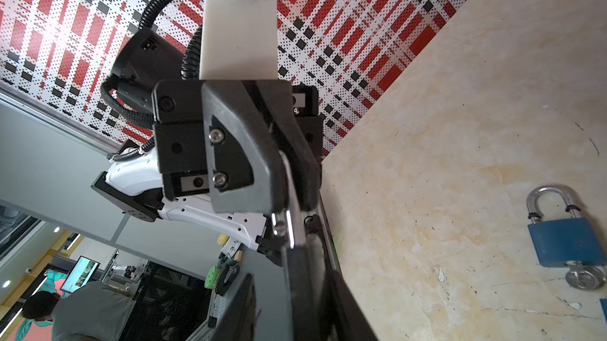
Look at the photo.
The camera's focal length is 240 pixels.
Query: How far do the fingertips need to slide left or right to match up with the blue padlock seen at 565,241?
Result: 0.269m right
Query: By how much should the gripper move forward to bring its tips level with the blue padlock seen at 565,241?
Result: 0.106m
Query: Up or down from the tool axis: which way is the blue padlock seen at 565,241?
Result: down
